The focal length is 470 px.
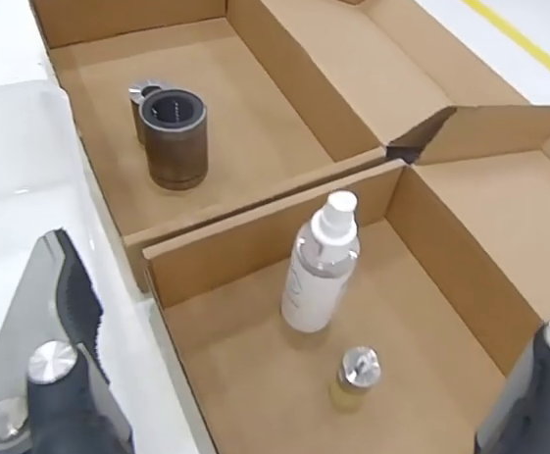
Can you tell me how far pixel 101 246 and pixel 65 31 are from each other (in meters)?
0.265

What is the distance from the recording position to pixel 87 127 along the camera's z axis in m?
0.449

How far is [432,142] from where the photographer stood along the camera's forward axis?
354mm

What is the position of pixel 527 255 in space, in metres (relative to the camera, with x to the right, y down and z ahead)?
(0.187, 0.022, 0.332)

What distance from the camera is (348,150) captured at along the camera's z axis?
41.8cm

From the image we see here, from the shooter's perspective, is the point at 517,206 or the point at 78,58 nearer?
the point at 517,206

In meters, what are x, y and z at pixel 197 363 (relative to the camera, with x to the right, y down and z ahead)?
(-0.053, 0.092, 0.335)

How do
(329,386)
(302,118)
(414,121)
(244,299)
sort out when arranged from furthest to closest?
(302,118), (414,121), (244,299), (329,386)

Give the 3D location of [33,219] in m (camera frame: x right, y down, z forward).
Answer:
(-0.191, -0.007, 0.397)

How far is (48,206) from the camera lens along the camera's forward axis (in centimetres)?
40.3

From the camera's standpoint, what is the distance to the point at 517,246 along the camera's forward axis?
33.4 cm

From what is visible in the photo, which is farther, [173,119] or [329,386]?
[173,119]

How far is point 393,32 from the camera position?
1.946 feet

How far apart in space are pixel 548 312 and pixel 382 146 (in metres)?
0.174

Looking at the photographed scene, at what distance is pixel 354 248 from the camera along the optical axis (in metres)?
0.273

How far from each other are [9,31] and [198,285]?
0.387m

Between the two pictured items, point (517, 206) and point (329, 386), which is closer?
point (329, 386)

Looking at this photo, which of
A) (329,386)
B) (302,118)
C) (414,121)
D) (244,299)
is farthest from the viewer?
(302,118)

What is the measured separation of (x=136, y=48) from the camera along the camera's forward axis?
20.48 inches

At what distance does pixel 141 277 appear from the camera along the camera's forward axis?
13.26 inches

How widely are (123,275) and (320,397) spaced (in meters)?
0.171

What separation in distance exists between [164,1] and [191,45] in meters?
0.055

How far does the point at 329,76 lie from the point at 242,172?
117mm
